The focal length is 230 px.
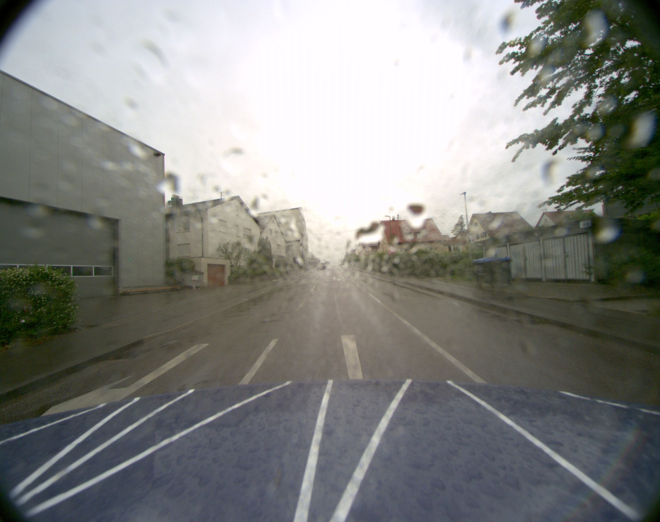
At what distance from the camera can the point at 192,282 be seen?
18.7 m

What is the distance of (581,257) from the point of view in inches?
325

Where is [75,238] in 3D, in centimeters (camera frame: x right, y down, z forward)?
(-1477, -143, 1338)

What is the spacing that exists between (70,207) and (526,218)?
63251 mm

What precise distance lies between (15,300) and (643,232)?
58.3 ft

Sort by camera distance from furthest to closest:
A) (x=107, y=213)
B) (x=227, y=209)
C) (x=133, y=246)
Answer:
(x=227, y=209) > (x=133, y=246) > (x=107, y=213)

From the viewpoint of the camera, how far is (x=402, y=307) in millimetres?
8278

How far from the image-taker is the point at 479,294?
9.74m

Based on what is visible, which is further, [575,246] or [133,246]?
[133,246]

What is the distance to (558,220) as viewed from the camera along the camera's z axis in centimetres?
4592

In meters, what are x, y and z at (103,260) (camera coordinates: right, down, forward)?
(-14.40, -0.18, 14.66)

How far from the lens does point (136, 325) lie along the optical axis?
7.02 m

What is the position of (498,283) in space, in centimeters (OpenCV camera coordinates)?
(698, 81, 970)

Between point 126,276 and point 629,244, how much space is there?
82.4 feet

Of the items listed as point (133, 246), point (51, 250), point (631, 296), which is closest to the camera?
point (631, 296)

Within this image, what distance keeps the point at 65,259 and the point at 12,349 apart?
11.9 metres

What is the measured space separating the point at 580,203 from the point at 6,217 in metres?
22.9

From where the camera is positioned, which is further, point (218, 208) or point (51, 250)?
point (218, 208)

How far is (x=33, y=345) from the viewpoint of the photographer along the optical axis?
16.5 feet

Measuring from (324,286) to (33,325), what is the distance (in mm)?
12928

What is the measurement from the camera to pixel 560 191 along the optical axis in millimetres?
7235

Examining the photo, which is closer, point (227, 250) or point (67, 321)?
point (67, 321)

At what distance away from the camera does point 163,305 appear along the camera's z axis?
34.4ft
